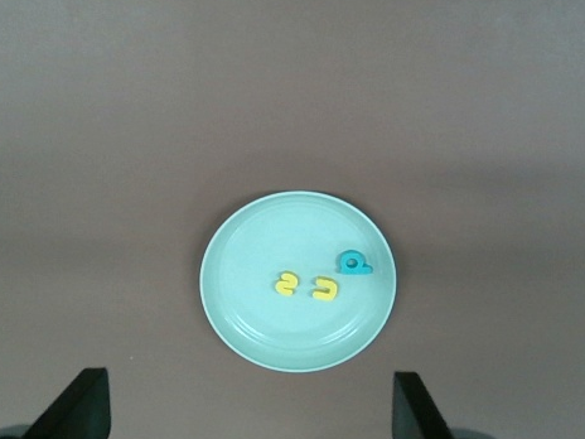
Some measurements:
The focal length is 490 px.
Is the blue plate seen at (300, 273) on the gripper's right or left side? Answer in JSON.
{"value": "right"}

After a 20 cm push forward along its pointing axis, is the end effector still shy of the blue plate seen at (300, 273)? Answer in JSON.
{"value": true}

